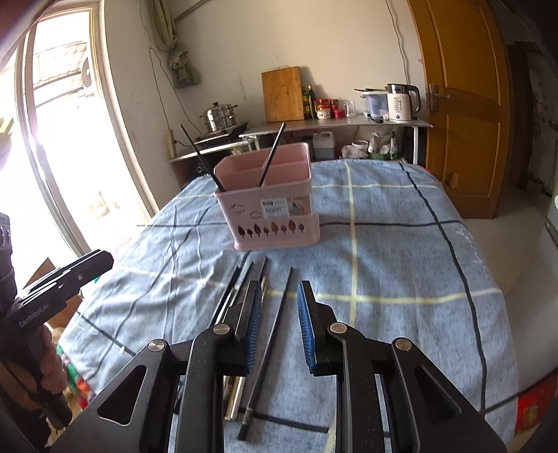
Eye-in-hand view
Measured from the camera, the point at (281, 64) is 127cm away.
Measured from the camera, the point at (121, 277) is 37cm away.
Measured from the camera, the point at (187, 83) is 141cm away.
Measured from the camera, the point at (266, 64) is 129cm away.
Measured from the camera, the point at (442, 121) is 91cm away.
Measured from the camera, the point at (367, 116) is 124cm away.
